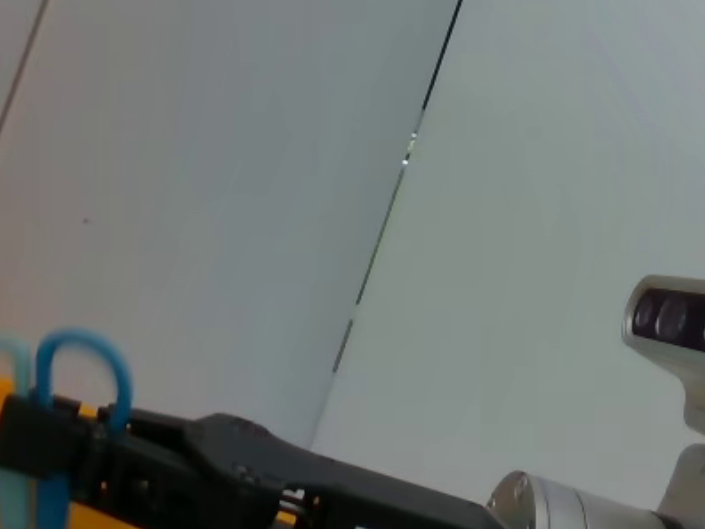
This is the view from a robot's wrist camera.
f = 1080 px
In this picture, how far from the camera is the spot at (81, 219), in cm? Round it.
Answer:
approximately 58 centimetres
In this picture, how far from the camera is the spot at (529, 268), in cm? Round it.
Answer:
approximately 81 centimetres
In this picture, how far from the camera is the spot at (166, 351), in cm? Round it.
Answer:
approximately 67 centimetres
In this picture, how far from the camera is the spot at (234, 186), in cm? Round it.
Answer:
approximately 68 centimetres
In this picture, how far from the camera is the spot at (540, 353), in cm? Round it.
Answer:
approximately 80 centimetres
